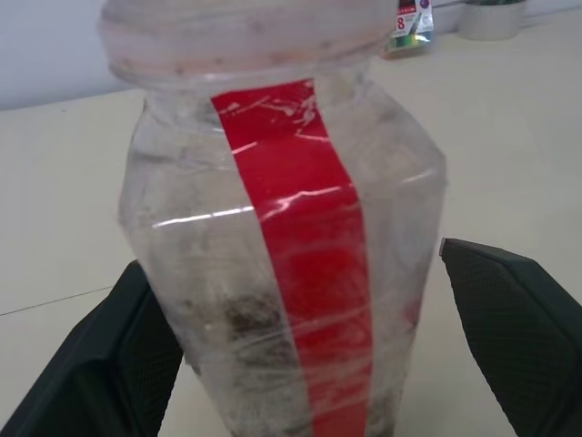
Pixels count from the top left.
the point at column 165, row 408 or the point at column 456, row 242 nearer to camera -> the point at column 165, row 408
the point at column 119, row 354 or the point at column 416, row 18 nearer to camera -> the point at column 119, row 354
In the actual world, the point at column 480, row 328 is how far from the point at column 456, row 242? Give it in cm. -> approximately 2.3 centimeters
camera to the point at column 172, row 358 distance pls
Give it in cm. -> approximately 7.5 centimeters
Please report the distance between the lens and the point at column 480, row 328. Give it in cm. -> approximately 8.1 centimeters
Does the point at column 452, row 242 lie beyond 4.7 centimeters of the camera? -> yes
